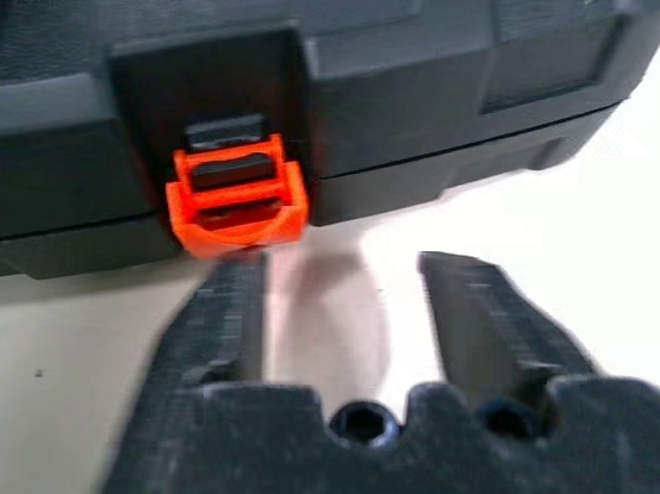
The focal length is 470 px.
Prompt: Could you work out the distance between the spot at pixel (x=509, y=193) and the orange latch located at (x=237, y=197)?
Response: Around 7.9 cm.

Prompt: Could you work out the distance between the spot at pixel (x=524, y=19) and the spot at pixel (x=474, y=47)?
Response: Around 1.3 cm.

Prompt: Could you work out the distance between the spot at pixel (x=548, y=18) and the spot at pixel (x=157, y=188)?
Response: Around 8.6 cm.

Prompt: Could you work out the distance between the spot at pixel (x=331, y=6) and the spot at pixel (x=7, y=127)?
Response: Around 6.1 cm.

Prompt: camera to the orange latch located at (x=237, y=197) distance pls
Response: Around 9.8 cm.

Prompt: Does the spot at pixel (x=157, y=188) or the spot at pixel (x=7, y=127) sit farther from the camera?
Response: The spot at pixel (x=157, y=188).

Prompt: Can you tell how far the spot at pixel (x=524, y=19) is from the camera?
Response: Around 9.3 cm.

